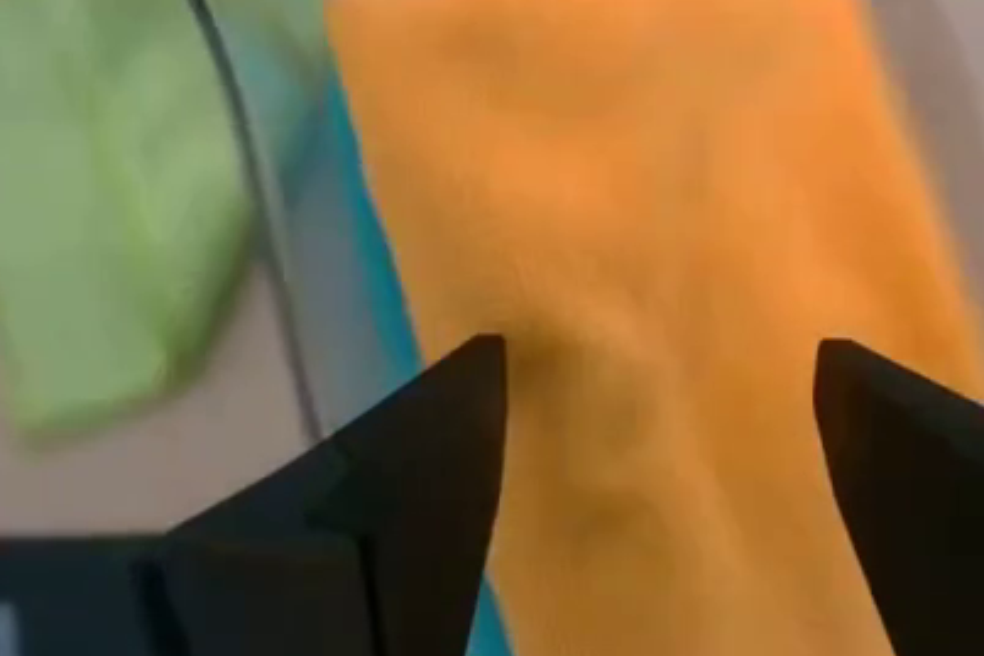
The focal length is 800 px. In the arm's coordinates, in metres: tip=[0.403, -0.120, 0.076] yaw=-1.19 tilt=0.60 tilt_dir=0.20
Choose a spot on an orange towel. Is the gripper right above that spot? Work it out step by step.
Orange towel: pixel (647, 253)
Spot straight below the gripper: (668, 390)
Offset right in the image ≈ -0.003 m
Offset up in the image ≈ 0.019 m
Image right, in the arm's axes = (cos(yaw), sin(yaw)) = (cos(-1.19), sin(-1.19)) = (0.372, -0.928)
Image up, in the arm's axes = (-sin(yaw), cos(yaw)) = (0.928, 0.372)
Move = offset right · image right + offset up · image up = -0.003 · (0.372, -0.928) + 0.019 · (0.928, 0.372) = (0.017, 0.010) m
New position = tip + move = (0.403, -0.120) + (0.017, 0.010) = (0.420, -0.110) m
Length of the move = √(0.017² + 0.010²) = 0.01972 m
Lined up (within 0.02 m)? 0.01972 < 0.02, so yes
